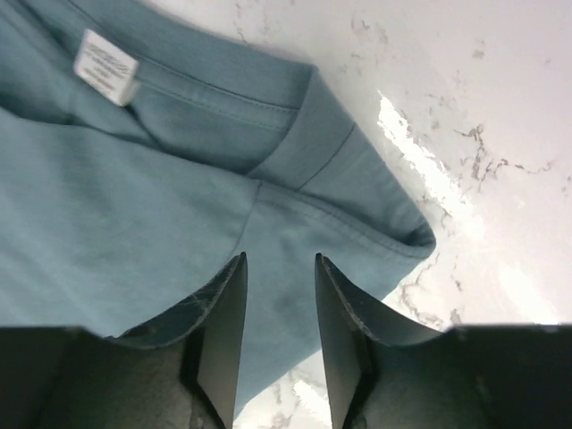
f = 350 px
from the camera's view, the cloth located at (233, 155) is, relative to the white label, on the right.
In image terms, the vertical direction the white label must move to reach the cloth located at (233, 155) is down.
